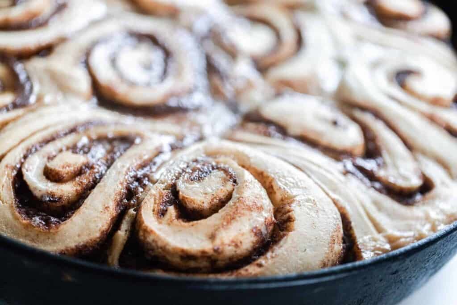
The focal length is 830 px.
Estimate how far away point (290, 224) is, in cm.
33.3
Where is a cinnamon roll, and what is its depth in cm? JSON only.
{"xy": [236, 215], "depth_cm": 32.7}
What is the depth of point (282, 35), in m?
0.46
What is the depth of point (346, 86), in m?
0.43
